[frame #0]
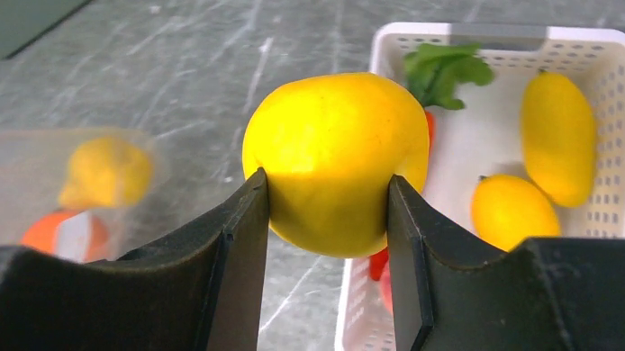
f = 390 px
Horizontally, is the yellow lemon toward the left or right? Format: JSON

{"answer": "right"}

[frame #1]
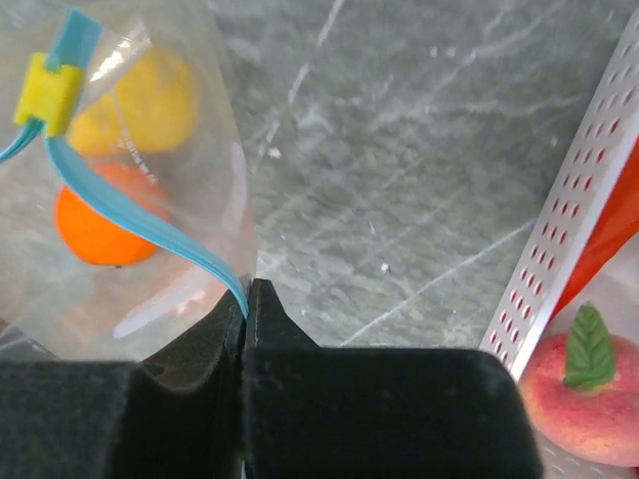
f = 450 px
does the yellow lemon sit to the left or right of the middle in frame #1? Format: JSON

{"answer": "left"}

